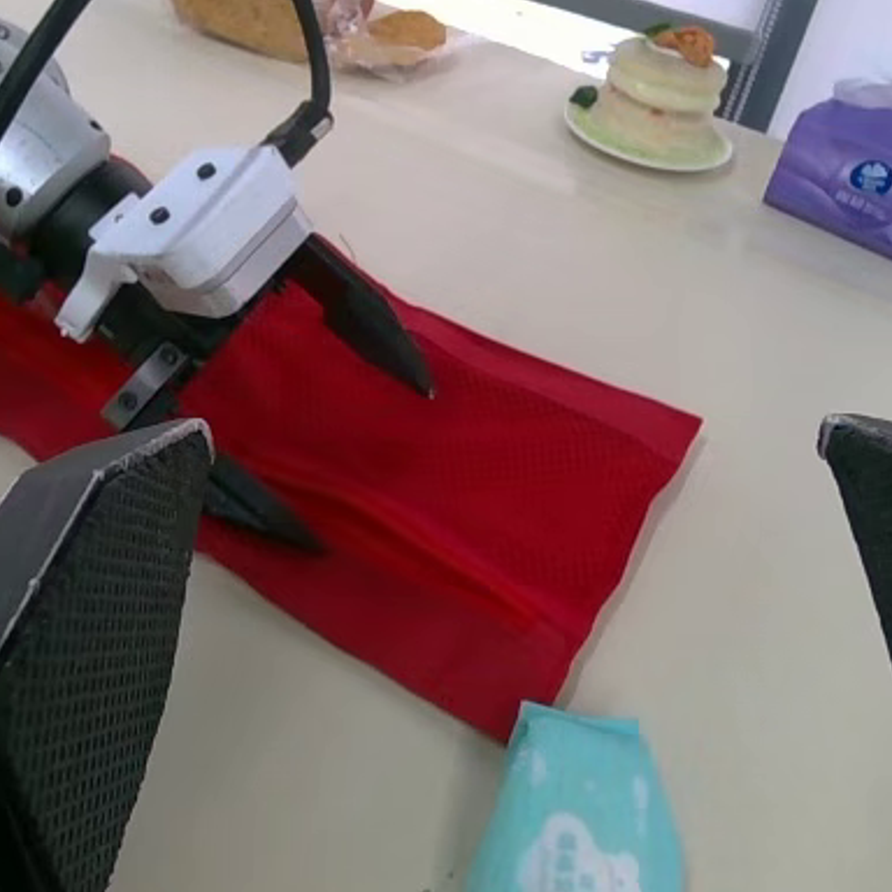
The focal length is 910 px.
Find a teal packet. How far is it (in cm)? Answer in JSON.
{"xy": [565, 865], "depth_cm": 21.7}
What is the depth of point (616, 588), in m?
0.309
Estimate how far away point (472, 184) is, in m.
0.532
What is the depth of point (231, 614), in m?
0.281
